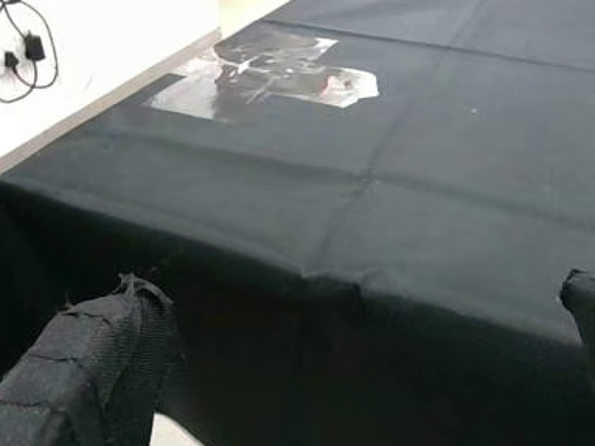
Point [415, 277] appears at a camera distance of 9 in.
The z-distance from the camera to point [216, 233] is 10 in.
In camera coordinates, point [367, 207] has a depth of 11 in.
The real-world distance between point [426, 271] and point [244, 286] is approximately 3 in.
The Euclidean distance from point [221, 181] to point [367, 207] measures 3 in.
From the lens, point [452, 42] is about 18 in away.
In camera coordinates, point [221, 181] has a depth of 11 in.
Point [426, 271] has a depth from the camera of 9 in.
